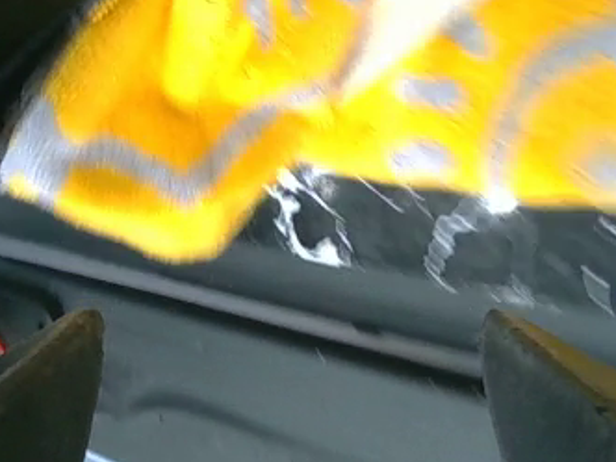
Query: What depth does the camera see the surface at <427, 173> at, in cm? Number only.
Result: 20.7
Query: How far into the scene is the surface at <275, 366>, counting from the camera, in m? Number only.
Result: 0.293
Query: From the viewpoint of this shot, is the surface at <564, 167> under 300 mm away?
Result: yes
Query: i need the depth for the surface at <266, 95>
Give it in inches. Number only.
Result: 7.8
